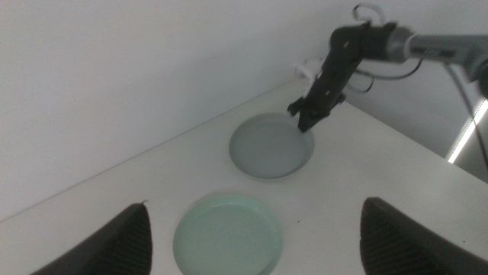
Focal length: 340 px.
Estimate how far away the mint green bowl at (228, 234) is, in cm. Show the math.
Real span ≈ 18.6 cm
Edge pixels: (174, 234), (281, 234)
Span in the image = 281 - 174 = 107 px
Distance from the camera = focal length × real span / span in the image = 340 × 18.6 / 107 = 59.1 cm
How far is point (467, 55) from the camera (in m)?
0.424
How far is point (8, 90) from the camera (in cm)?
51.5
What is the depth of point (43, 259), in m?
0.582
